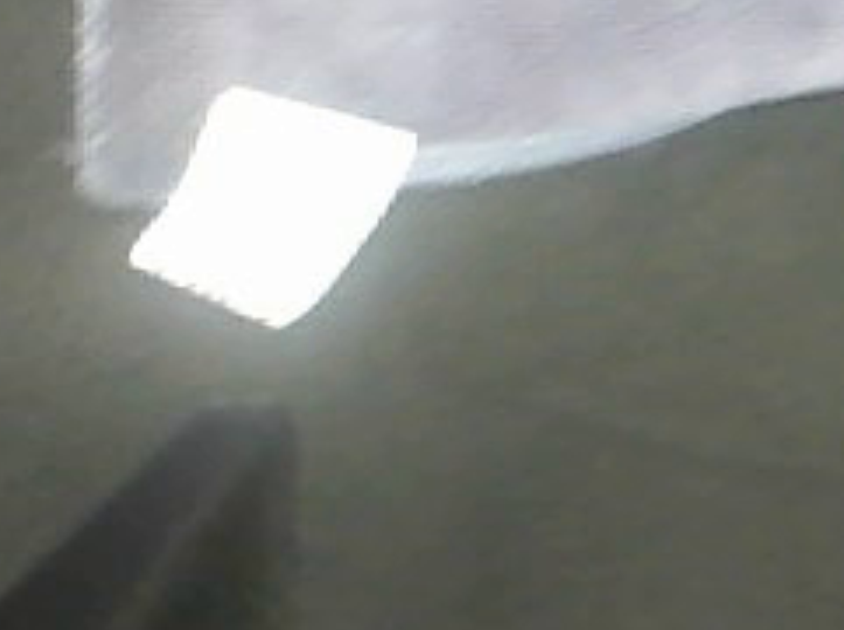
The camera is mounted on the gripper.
Query: The white tag located at (285, 187) less wide than 4.6 centimetres? (Y/N)
Result: Y
